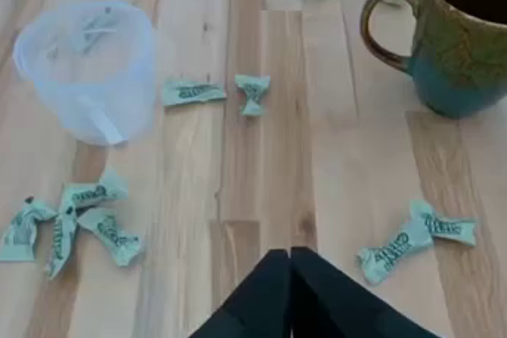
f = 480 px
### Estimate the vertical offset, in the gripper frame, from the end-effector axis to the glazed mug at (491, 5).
up by 6.3 centimeters

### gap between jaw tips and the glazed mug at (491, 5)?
39.1 centimeters

